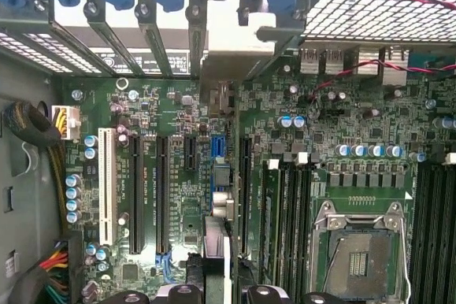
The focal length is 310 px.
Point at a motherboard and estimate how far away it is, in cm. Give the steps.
Location: (306, 169)
Endpoints: (66, 170), (417, 190)
Span in the image = √((417 - 66)² + (190 - 170)²) = 352 px
Real span ≈ 27.5 cm
Depth = focal length · real span / span in the image = 310 · 27.5 / 352 = 24.2 cm
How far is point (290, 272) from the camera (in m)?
0.246
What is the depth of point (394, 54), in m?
0.205
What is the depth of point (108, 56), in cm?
17.6
